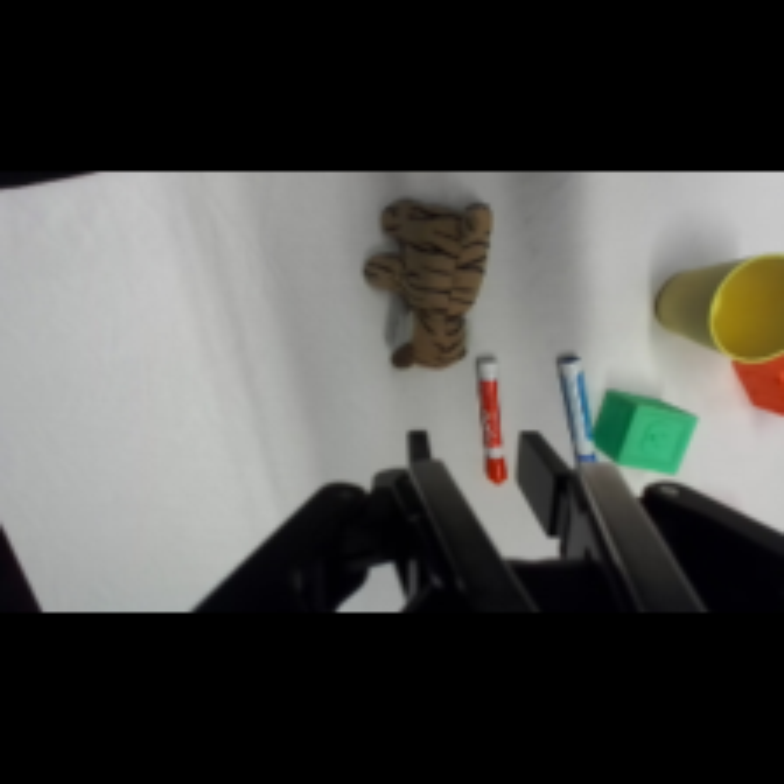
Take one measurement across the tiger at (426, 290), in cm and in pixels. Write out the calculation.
Actual size ≈ 12.7 cm
Edges: (423, 366), (430, 209)
Size in pixels = √((430 - 423)² + (366 - 209)²) = 157 px
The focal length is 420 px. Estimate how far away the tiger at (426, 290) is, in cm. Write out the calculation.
Depth = focal length · actual size / size in pixels = 420 · 12.7 / 157 = 34.0 cm
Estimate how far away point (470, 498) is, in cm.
42.7
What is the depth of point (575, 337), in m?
0.39
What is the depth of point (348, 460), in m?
0.41
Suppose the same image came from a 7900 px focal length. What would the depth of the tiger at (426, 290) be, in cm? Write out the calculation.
Depth = focal length · actual size / size in pixels = 7900 · 12.7 / 157 = 639.0 cm
